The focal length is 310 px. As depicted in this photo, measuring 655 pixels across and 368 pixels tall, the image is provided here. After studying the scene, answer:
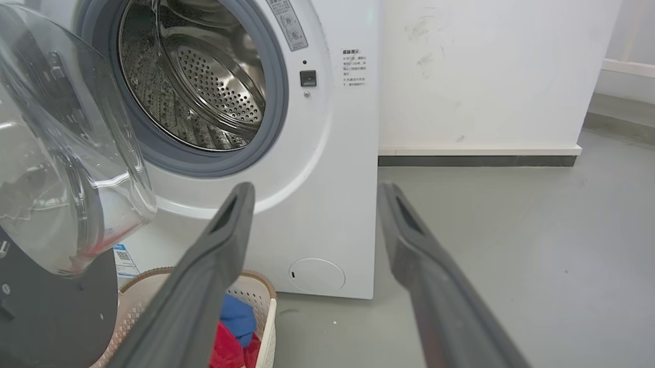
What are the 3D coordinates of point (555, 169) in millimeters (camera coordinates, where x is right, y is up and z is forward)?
(762, 48, 1079)

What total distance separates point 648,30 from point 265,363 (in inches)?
72.98

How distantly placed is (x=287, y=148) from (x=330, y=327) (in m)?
0.380

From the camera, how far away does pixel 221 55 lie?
2.613 ft

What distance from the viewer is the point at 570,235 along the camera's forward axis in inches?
32.55

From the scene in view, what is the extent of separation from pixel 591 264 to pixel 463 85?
573 mm

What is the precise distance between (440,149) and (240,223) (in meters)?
1.086

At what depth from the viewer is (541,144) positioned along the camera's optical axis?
105.6 cm

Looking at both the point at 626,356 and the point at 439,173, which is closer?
the point at 626,356

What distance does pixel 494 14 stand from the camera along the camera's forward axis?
87.0 cm

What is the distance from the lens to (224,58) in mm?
799

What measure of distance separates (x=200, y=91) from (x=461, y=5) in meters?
0.764

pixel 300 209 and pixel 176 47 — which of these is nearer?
pixel 300 209

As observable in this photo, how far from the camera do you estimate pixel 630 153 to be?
3.746 ft

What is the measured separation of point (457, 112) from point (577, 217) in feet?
1.445

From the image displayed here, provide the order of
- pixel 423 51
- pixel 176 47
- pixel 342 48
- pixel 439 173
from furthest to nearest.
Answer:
1. pixel 439 173
2. pixel 423 51
3. pixel 176 47
4. pixel 342 48

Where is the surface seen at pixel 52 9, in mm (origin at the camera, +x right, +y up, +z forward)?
(-405, 257, 420)

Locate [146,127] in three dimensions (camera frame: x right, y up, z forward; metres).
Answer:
(-0.339, 0.105, 0.564)

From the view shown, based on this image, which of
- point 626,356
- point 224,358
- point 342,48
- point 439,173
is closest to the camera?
point 342,48

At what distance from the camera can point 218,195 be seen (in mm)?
560

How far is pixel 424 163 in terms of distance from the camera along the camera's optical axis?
1.126 m

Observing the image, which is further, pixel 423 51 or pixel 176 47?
pixel 423 51

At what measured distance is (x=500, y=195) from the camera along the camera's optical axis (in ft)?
3.225
